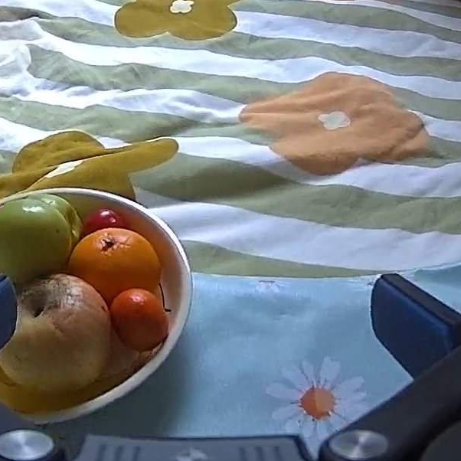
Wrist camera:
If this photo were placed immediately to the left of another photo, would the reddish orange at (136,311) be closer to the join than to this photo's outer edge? No
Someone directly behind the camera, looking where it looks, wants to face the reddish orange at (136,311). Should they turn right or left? Left
